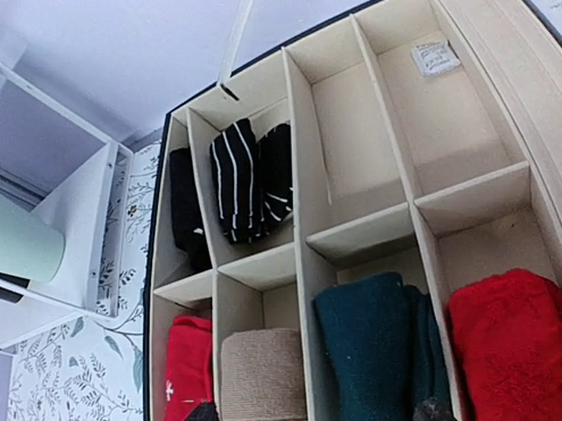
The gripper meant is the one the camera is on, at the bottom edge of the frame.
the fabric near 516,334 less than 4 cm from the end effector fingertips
No

